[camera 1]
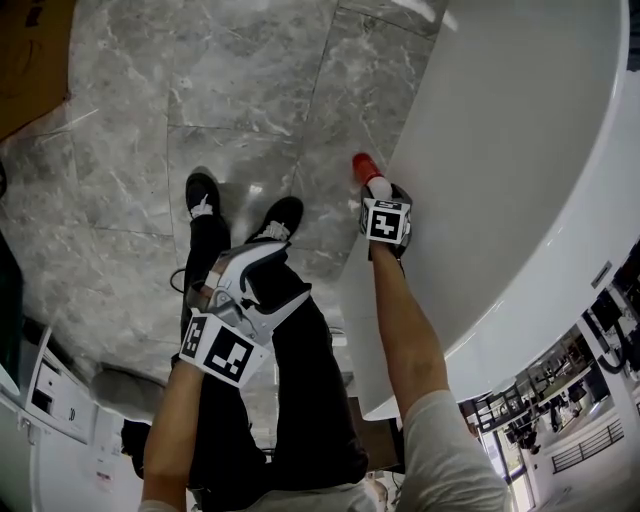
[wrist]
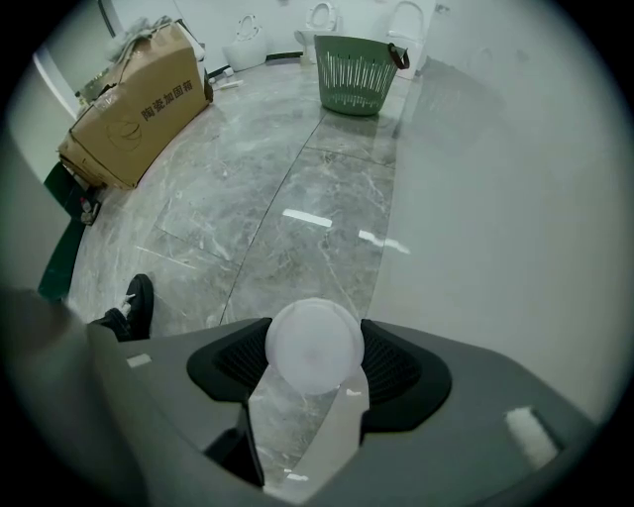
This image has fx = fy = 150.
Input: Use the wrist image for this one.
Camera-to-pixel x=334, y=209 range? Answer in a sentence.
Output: The camera sees pixel x=334, y=209 at a depth of 34.4 cm.
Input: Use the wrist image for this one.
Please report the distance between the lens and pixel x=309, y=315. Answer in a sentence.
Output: From where the picture was taken, pixel x=309, y=315 is about 8.1 cm away.
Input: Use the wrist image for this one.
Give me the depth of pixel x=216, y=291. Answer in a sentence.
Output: The z-distance from the camera to pixel x=216, y=291 is 28.3 cm.
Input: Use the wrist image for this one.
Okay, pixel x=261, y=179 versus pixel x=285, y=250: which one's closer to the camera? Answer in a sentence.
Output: Weighing pixel x=261, y=179 against pixel x=285, y=250 for camera distance, the nearer is pixel x=285, y=250.
